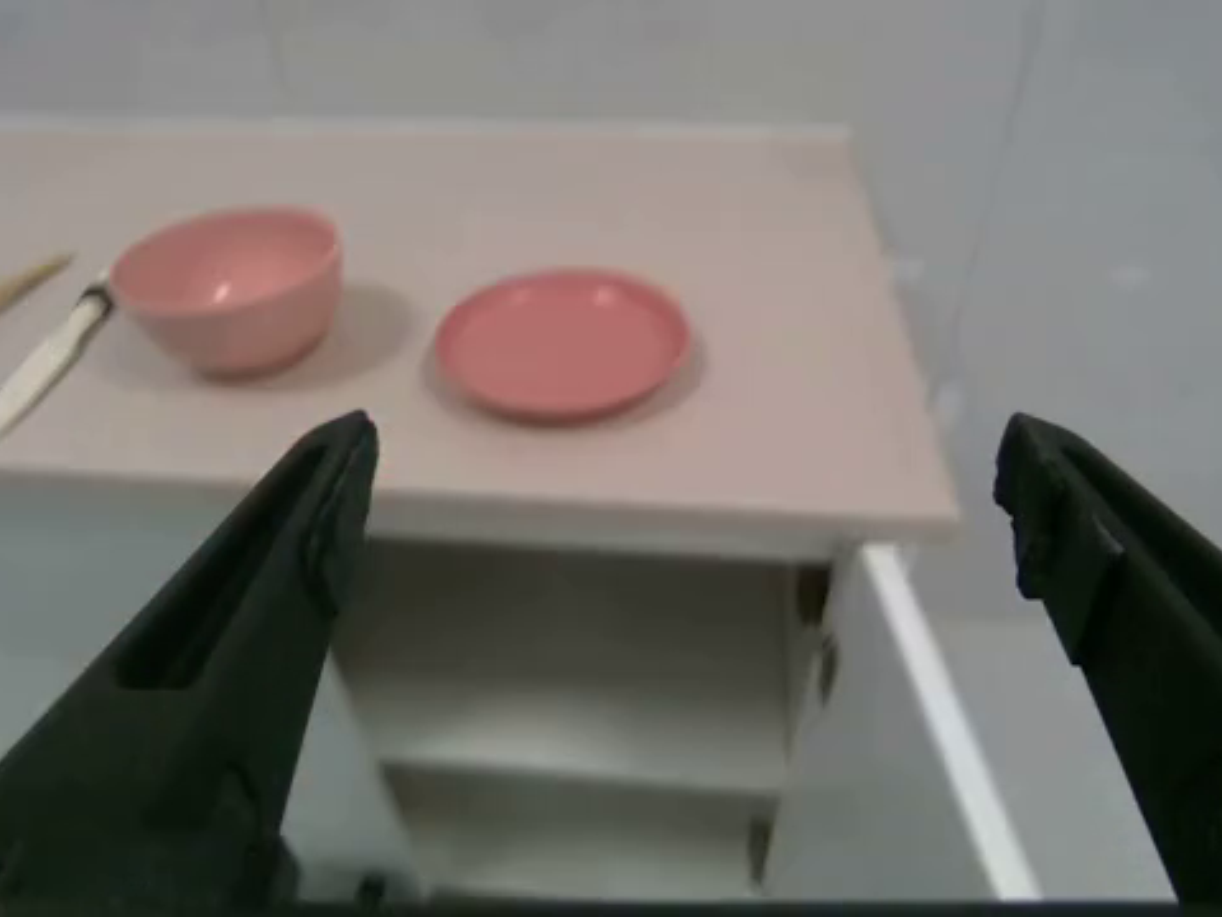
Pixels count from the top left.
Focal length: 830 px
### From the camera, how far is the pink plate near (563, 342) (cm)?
57.7 centimetres.

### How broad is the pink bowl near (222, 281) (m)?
0.143 metres, roughly.

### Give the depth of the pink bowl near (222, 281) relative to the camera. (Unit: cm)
Somewhere near 59.6 centimetres.

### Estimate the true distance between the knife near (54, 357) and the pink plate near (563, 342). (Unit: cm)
They're about 35.5 centimetres apart.

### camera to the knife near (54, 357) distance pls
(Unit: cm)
I'd say 57.6 centimetres.

